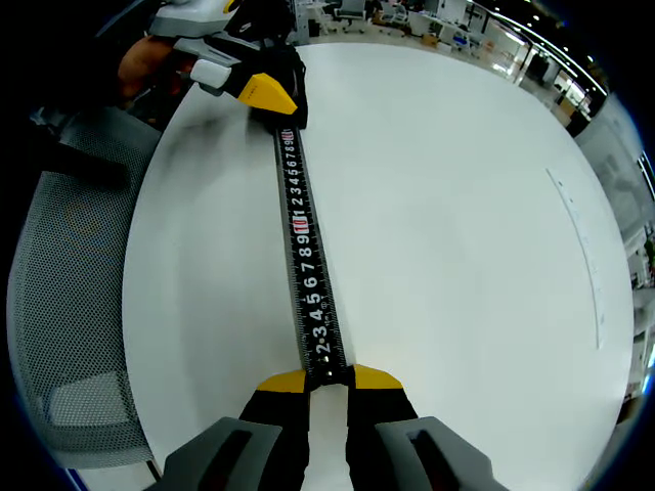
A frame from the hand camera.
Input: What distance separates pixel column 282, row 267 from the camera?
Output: Looks like 14.7 centimetres.
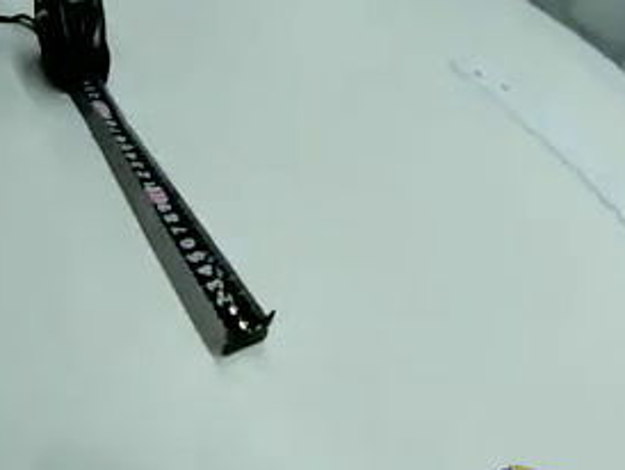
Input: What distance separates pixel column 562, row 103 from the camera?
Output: Looks like 54.8 centimetres.
